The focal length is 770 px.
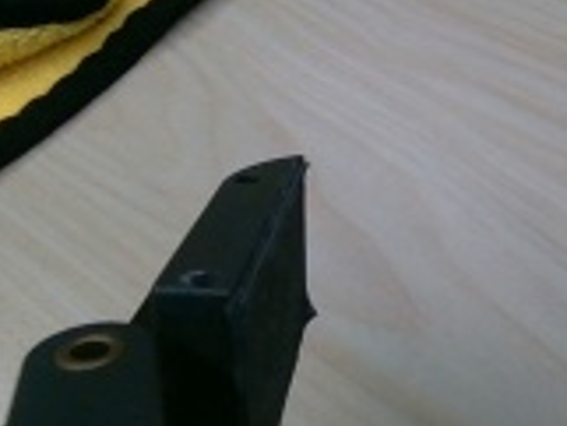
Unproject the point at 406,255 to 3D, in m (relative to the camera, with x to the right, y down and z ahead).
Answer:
(0.028, 0.009, 0.168)

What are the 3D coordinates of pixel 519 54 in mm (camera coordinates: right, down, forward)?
(62, -41, 192)

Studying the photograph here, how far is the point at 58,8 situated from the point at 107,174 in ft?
0.161

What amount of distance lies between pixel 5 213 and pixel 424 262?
0.101 meters

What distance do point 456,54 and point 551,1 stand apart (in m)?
0.033

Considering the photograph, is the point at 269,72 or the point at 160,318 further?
the point at 269,72

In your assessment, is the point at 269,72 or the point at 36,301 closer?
the point at 36,301

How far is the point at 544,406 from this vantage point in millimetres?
145

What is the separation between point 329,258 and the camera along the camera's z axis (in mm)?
171

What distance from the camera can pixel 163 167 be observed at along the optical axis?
0.193 metres

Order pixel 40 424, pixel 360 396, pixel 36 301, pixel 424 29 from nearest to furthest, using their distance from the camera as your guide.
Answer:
pixel 40 424 → pixel 360 396 → pixel 36 301 → pixel 424 29

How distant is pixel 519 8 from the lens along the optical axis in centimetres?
20.0

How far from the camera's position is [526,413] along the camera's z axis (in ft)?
0.477

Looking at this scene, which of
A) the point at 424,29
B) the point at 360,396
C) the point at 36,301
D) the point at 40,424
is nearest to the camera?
the point at 40,424

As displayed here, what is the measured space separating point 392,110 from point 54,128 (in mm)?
86

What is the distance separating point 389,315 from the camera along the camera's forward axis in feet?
0.530

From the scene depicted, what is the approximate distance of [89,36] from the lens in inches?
8.49

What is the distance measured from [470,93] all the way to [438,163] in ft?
0.076

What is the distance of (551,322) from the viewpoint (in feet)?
0.504

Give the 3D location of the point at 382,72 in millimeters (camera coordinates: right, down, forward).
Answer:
(26, -37, 197)

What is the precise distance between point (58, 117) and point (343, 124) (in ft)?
0.242

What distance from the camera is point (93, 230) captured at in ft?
0.613

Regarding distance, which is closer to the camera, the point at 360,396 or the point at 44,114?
the point at 360,396
